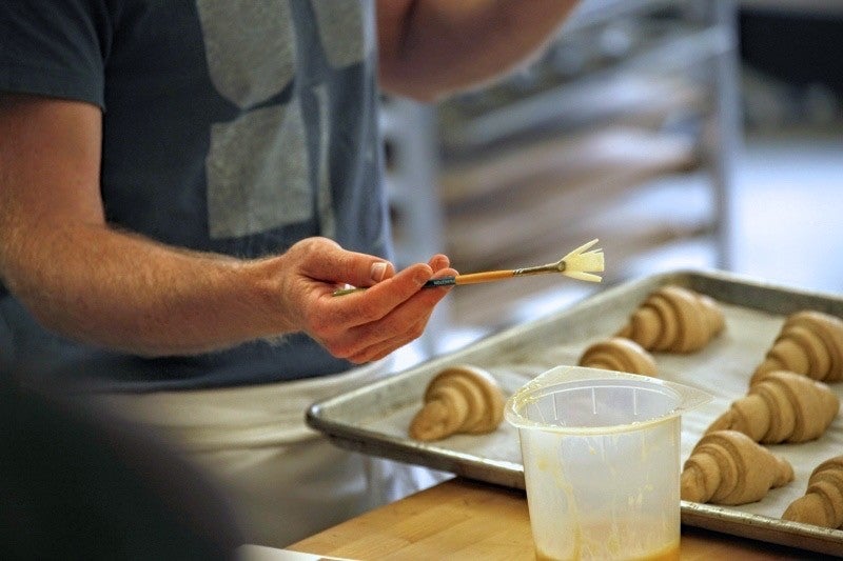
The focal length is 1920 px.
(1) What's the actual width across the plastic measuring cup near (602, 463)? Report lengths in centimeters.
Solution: I'd say 10.9 centimeters.
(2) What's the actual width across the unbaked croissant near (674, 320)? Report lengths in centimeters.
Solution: I'd say 6.3 centimeters.
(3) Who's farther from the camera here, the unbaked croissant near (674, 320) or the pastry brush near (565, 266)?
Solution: the unbaked croissant
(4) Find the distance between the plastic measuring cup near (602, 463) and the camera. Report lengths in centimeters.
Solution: Somewhere near 132.7 centimeters.
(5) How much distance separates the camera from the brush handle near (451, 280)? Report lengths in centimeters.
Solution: It's 137.2 centimeters away.
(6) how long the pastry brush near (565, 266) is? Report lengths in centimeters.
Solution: Roughly 19.4 centimeters at its longest.
